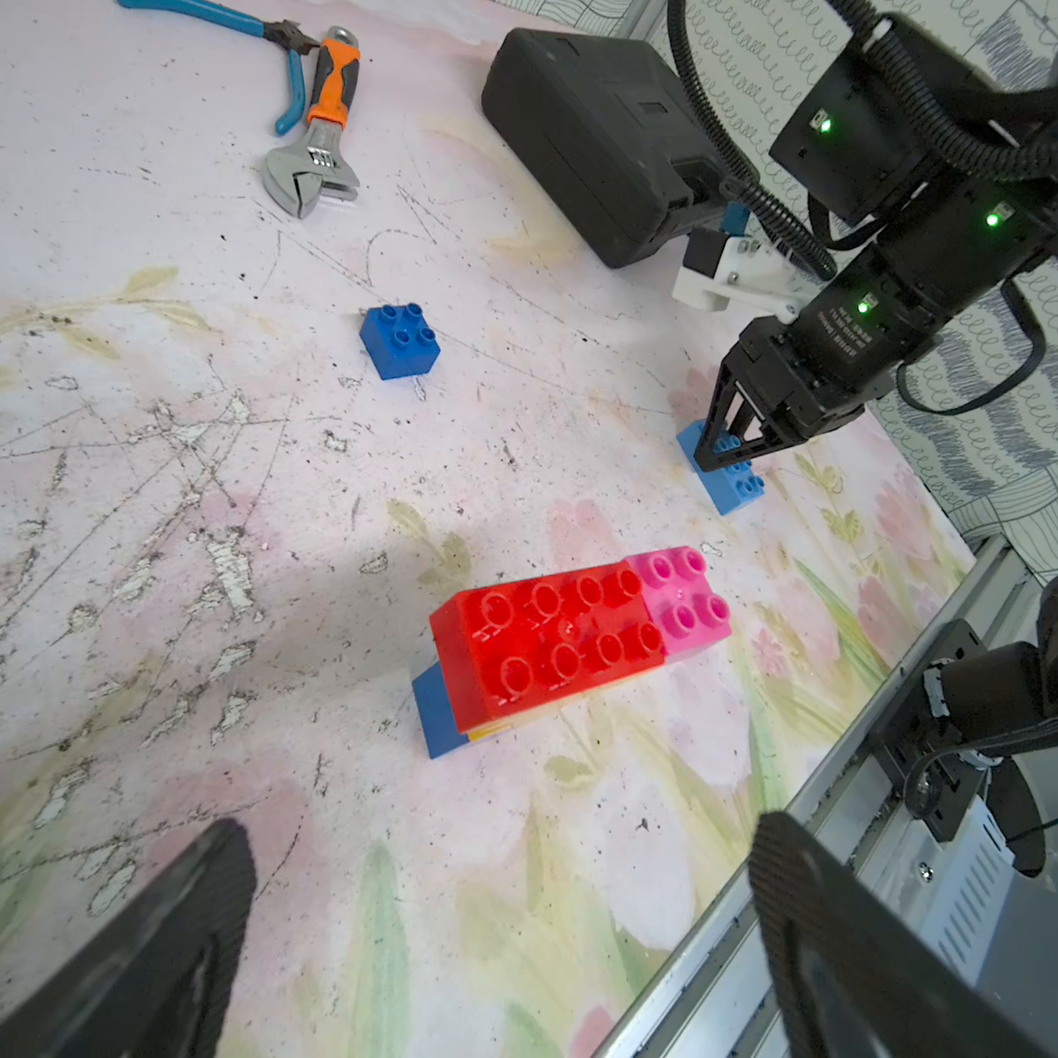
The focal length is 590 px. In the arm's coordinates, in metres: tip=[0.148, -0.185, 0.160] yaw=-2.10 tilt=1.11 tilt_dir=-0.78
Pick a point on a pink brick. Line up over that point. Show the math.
Pink brick: at (687, 611)
Where the gripper would land: (305, 894)
Gap right in the image ≈ 0.080 m
Gap up in the image ≈ 0.068 m
Image right, in the arm's axes = (cos(yaw), sin(yaw)) = (cos(-2.10), sin(-2.10)) = (-0.505, -0.863)
Image up, in the arm's axes = (-sin(yaw), cos(yaw)) = (0.863, -0.505)
Move = gap right × image right + gap up × image up = 0.080 × (-0.505, -0.863) + 0.068 × (0.863, -0.505) = (0.018, -0.103) m
Goal = tip + move = (0.148, -0.185) + (0.018, -0.103) = (0.166, -0.288) m
Length of the move = √(0.018² + (-0.103)²) = 0.105 m
Already lined up (within 0.02 m)? 0.105 ≥ 0.02, so no
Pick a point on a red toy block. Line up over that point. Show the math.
Red toy block: at (546, 637)
Where the gripper would land: (305, 894)
Gap right in the image ≈ 0.031 m
Gap up in the image ≈ 0.053 m
Image right, in the arm's axes = (cos(yaw), sin(yaw)) = (cos(-2.10), sin(-2.10)) = (-0.505, -0.863)
Image up, in the arm's axes = (-sin(yaw), cos(yaw)) = (0.863, -0.505)
Move = gap right × image right + gap up × image up = 0.031 × (-0.505, -0.863) + 0.053 × (0.863, -0.505) = (0.030, -0.054) m
Goal = tip + move = (0.148, -0.185) + (0.030, -0.054) = (0.178, -0.239) m
Length of the move = √(0.030² + (-0.054)²) = 0.062 m
Already lined up (within 0.02 m)? 0.062 ≥ 0.02, so no
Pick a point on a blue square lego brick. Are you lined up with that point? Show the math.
Blue square lego brick: at (399, 339)
Where the gripper would land: (305, 894)
Gap right in the image ≈ 0.001 m
Gap up in the image ≈ 0.234 m
Image right, in the arm's axes = (cos(yaw), sin(yaw)) = (cos(-2.10), sin(-2.10)) = (-0.505, -0.863)
Image up, in the arm's axes = (-sin(yaw), cos(yaw)) = (0.863, -0.505)
Move = gap right × image right + gap up × image up = 0.001 × (-0.505, -0.863) + 0.234 × (0.863, -0.505) = (0.201, -0.119) m
Goal = tip + move = (0.148, -0.185) + (0.201, -0.119) = (0.349, -0.304) m
Length of the move = √(0.201² + (-0.119)²) = 0.234 m
Lined up (within 0.02 m)? 0.234 ≥ 0.02, so no
